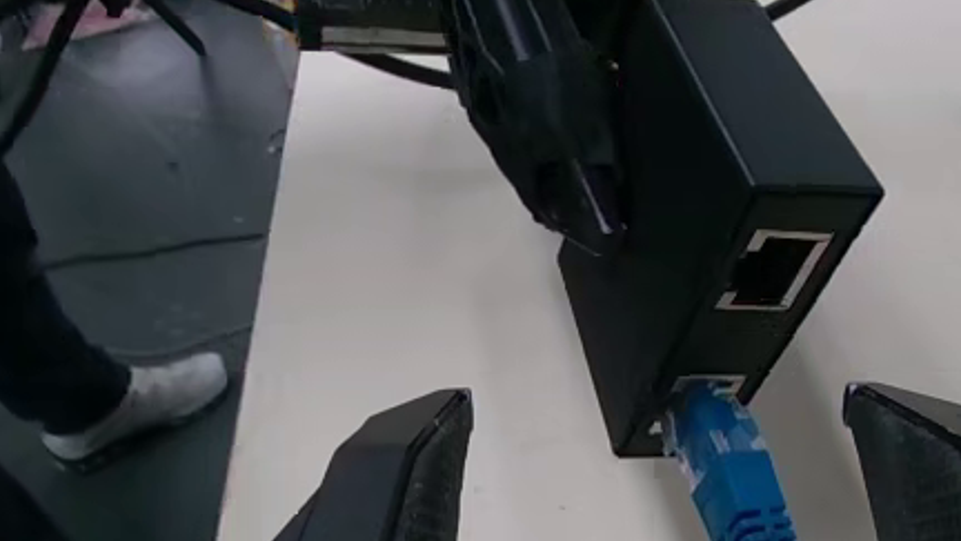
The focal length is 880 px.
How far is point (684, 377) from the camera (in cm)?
14.6
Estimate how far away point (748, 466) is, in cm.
13.7
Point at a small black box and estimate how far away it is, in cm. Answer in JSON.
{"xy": [753, 192], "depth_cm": 11.6}
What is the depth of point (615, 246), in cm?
14.9
